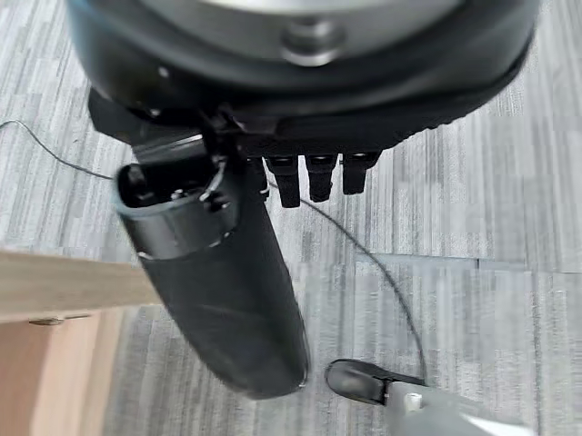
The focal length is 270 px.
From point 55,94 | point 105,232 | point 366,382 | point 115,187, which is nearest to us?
point 115,187

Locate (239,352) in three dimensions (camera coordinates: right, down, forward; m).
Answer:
(-0.015, 0.037, 0.081)

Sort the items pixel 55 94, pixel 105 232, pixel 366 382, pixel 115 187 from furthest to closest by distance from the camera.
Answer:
pixel 55 94, pixel 105 232, pixel 366 382, pixel 115 187

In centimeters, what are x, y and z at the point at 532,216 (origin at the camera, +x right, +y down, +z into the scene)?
(48.2, -2.0, 55.2)

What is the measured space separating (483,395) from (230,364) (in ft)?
2.000

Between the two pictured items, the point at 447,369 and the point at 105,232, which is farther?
the point at 105,232

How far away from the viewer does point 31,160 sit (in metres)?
0.774

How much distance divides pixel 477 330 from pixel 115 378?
715mm

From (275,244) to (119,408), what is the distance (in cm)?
66.5

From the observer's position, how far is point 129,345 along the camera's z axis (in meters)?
0.572

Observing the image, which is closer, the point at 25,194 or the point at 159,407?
the point at 159,407

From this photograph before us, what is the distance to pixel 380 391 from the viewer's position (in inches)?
19.46

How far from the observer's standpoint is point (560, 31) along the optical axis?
618 mm

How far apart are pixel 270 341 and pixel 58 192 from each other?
894mm

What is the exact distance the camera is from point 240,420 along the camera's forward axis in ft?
1.743

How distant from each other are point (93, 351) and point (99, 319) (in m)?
0.057

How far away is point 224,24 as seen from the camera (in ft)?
0.146

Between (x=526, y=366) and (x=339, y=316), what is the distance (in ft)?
1.114

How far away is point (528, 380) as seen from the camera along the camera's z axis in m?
0.492

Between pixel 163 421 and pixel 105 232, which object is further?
pixel 105 232

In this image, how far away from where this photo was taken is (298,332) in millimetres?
103

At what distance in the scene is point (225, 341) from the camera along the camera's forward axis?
77 mm

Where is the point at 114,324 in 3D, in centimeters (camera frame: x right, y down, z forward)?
(-36.2, 20.2, 57.0)
